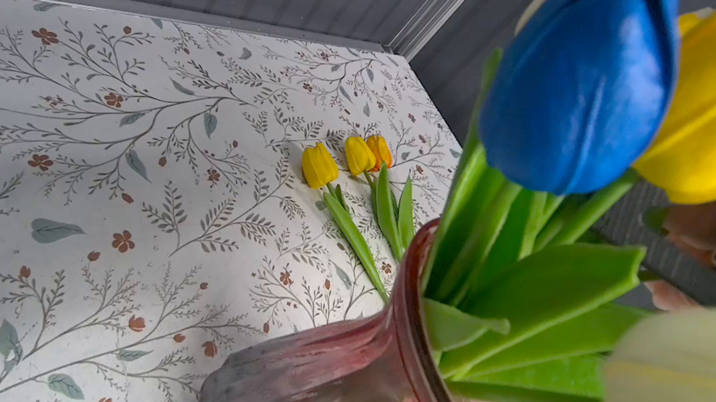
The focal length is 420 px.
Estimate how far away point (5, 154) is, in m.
0.300
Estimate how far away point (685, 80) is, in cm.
8.4
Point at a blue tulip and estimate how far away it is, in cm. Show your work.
Position in the image: (579, 98)
Opposite edges: (519, 33), (660, 125)
Span in pixels = √((660 - 519)² + (125 - 33)²) = 168 px
Actual span ≈ 3.0 cm
Depth = focal length × actual span / span in pixels = 420 × 3.0 / 168 = 7.5 cm
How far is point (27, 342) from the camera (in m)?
0.254
